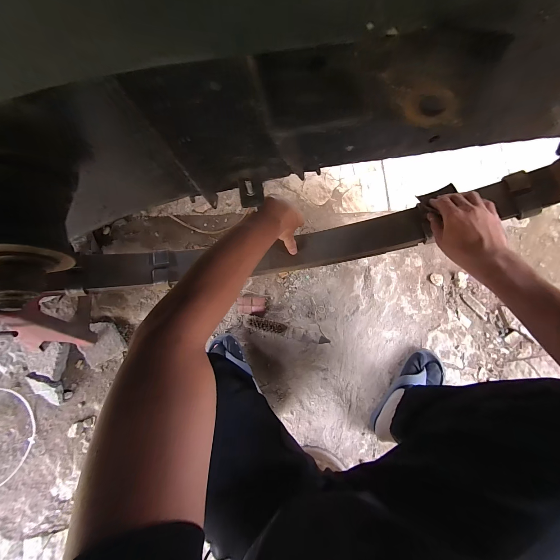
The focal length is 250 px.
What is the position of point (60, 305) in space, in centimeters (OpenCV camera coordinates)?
(-63.0, 7.2, 70.5)

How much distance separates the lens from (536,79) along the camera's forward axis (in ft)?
0.522

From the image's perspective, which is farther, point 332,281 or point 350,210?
point 350,210

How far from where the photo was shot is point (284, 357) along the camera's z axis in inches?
26.37

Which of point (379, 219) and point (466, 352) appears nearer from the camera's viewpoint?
point (379, 219)

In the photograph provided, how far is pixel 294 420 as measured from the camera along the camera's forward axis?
2.112 ft

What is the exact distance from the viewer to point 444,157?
0.864 m

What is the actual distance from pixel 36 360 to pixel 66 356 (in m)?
0.071

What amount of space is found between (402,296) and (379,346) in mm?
155

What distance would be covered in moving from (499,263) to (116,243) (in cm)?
89.5

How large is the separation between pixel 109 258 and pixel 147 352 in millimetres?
320

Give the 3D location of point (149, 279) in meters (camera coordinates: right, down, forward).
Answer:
(-0.242, -0.001, 0.455)

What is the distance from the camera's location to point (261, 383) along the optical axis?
2.193 ft

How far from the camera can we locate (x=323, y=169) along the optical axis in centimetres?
81.6

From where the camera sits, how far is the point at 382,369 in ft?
2.190

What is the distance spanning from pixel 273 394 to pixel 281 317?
0.209 m

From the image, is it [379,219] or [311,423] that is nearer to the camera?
[379,219]

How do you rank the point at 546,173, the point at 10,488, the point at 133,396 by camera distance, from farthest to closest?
the point at 10,488, the point at 546,173, the point at 133,396

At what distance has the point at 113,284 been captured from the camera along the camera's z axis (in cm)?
44.9

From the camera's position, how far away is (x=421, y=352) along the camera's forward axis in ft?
2.111

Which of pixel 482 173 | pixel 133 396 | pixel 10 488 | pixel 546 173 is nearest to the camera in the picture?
pixel 133 396

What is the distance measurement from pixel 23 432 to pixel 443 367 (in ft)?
3.620

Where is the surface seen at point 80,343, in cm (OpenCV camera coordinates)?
(-53.7, 17.0, 66.3)
